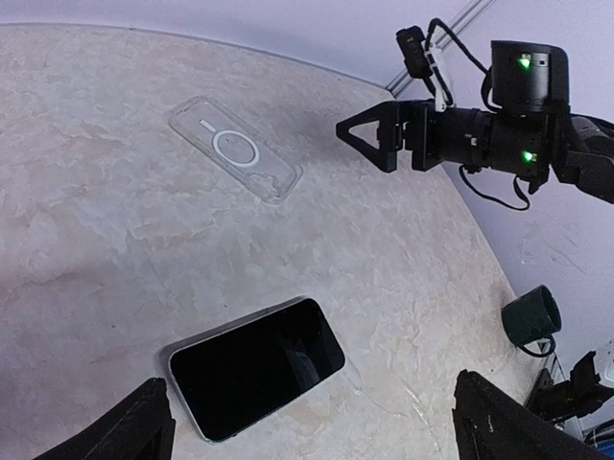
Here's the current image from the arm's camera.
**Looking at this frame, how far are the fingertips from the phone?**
150 millimetres

